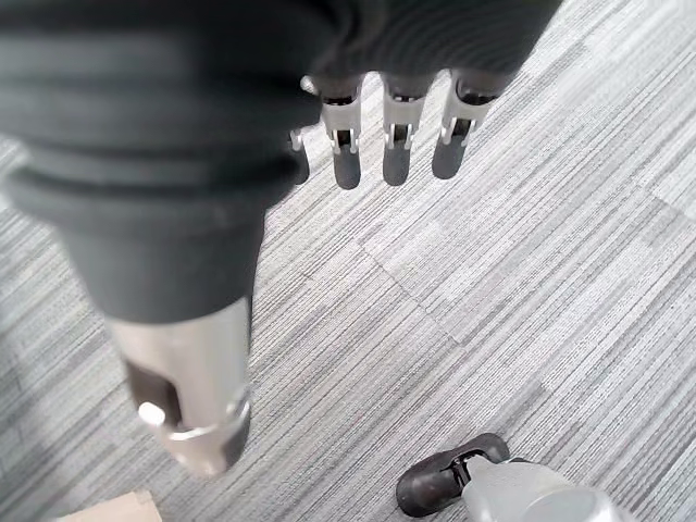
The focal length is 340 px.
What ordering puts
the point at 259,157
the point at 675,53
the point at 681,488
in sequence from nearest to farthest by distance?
the point at 259,157, the point at 681,488, the point at 675,53

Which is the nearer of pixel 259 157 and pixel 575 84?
pixel 259 157

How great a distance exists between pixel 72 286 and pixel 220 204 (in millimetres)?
743

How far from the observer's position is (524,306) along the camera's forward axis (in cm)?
54.4

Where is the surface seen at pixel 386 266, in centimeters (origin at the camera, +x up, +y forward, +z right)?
(1.8, 58.5, 9.4)

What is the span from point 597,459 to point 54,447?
2.732ft

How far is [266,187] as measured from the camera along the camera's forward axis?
2.55 inches

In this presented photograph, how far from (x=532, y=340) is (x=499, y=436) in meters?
0.151

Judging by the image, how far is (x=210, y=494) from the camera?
517 mm

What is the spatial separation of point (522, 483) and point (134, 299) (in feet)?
1.319

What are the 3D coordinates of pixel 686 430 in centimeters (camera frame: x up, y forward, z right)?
(-21.7, 47.8, 50.5)

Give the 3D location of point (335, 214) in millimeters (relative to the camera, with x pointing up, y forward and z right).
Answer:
(114, 620, 7)

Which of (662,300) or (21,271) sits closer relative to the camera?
(662,300)

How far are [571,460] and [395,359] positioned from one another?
0.274 metres

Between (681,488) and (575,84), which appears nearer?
(681,488)

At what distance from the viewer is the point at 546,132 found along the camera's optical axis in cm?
61.1

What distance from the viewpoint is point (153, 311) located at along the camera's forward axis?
66 mm

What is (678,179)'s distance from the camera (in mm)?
564

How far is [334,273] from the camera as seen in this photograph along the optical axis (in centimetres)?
59.2

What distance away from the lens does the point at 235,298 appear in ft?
0.241

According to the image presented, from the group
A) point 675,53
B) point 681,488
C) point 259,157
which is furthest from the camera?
point 675,53

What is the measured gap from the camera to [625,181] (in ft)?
1.883

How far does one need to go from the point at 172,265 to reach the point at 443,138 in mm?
134
